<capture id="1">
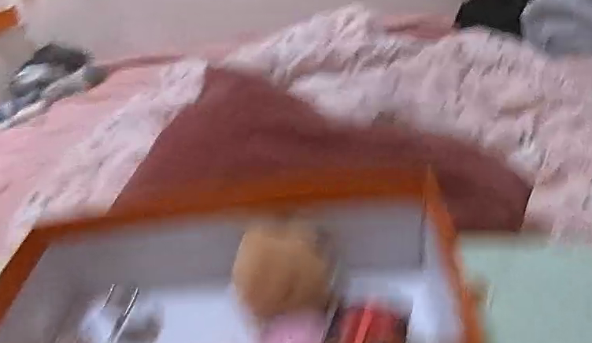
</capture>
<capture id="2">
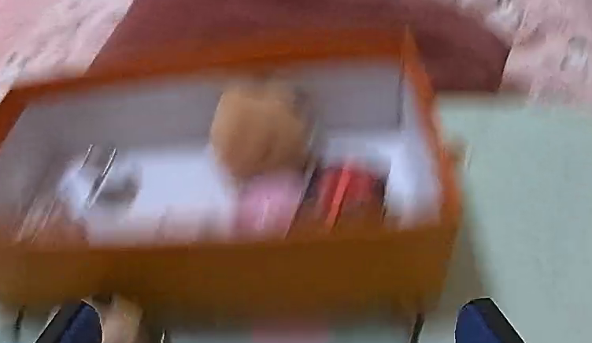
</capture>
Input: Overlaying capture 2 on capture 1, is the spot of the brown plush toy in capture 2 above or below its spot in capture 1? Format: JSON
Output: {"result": "above"}
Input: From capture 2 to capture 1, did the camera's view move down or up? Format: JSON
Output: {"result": "up"}
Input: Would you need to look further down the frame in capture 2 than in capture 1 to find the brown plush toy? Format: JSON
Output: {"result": "no"}
